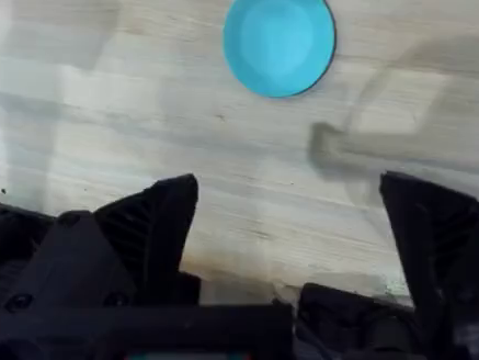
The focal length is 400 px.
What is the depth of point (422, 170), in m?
0.395
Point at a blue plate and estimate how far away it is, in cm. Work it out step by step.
Location: (280, 26)
Edges: (224, 37), (334, 37)
Span in pixels = 334 − 224 = 110 px
True span ≈ 11.4 cm
Depth = focal length × true span / span in pixels = 400 × 11.4 / 110 = 41.5 cm
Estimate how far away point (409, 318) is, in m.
0.419
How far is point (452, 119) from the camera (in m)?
0.379
